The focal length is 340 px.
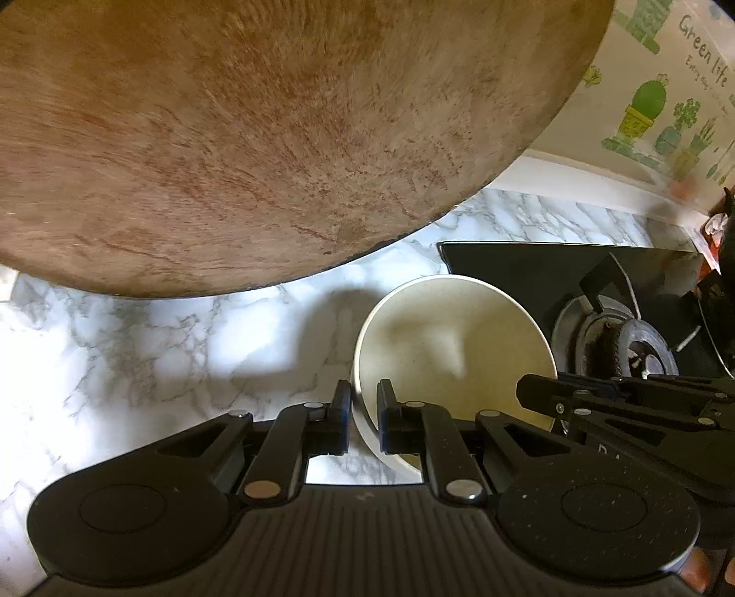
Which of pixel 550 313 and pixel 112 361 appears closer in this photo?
pixel 112 361

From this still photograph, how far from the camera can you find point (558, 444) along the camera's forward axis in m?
0.071

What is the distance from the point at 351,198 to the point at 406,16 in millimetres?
109

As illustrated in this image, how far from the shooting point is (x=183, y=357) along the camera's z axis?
20.9 centimetres

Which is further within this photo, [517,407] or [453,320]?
[453,320]

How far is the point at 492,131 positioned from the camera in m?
0.168

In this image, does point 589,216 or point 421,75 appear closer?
point 421,75

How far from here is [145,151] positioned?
11.5 centimetres

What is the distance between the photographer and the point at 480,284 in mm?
176

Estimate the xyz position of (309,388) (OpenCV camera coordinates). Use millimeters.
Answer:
(-35, 54, 216)

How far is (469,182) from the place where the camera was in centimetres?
20.7

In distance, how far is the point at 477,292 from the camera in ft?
0.593

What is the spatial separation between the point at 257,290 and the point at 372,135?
5.64 inches

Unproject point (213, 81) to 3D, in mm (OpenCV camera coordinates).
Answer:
(-57, -86, 101)

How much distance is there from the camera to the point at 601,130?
0.307 m

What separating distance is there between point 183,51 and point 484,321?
19.6 cm

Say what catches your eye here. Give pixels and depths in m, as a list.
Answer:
- cream bowl [453, 349]: 0.203 m
- large round wooden board [276, 138]: 0.138 m

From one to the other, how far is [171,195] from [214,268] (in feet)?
0.227
